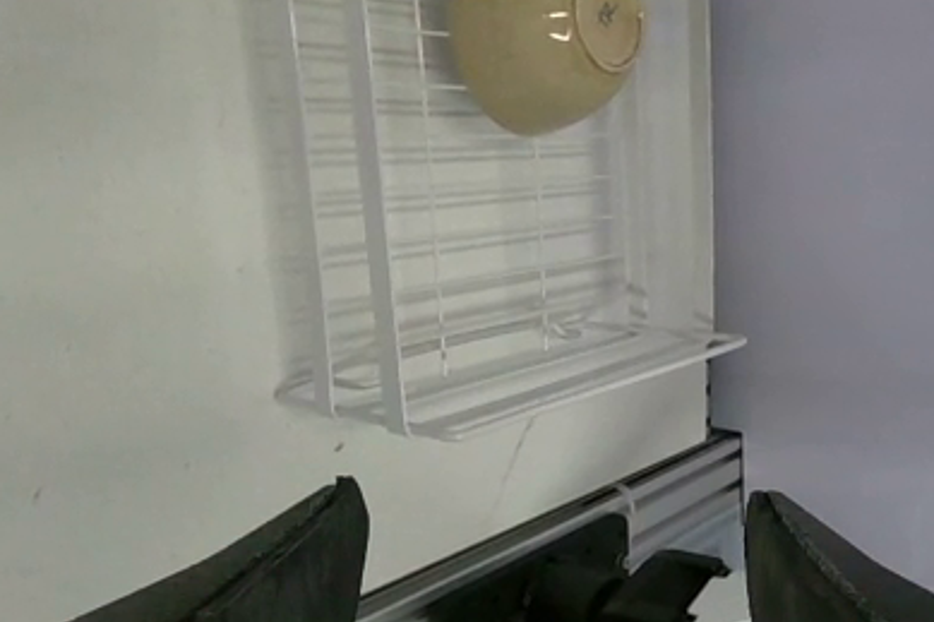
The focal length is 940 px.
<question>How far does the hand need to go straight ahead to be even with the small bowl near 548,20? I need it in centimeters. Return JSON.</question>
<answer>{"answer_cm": 36}</answer>
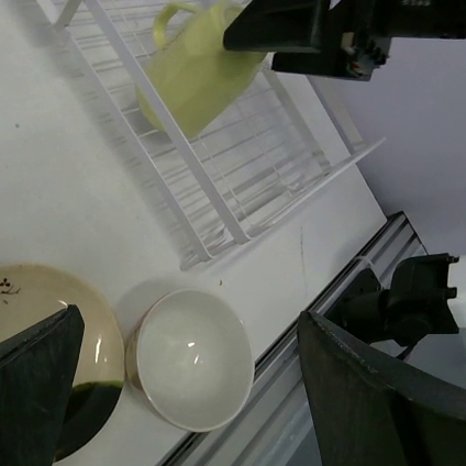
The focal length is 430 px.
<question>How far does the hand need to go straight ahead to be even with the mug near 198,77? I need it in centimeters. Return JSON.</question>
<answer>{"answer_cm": 28}</answer>
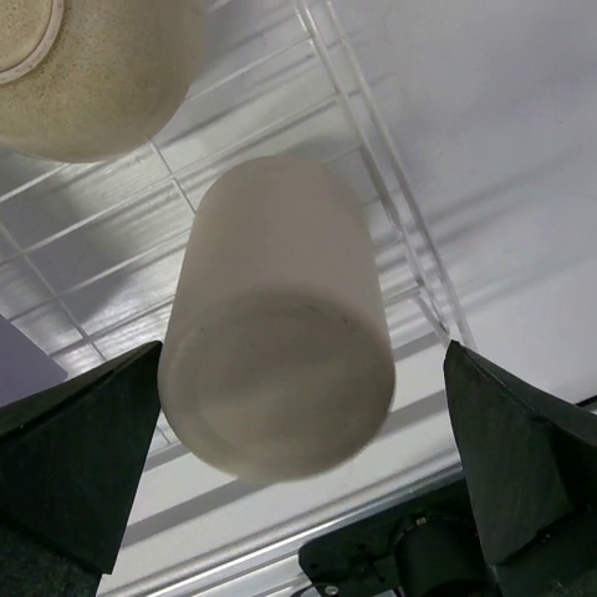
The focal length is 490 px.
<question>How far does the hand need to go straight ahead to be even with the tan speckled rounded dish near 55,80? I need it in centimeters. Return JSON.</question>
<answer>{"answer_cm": 7}</answer>
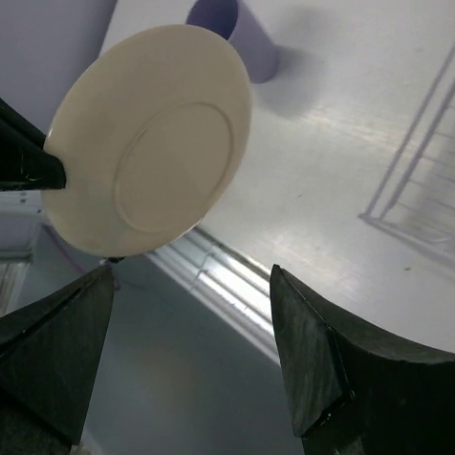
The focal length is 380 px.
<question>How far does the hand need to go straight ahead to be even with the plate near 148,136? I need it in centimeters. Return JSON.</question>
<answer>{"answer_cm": 8}</answer>
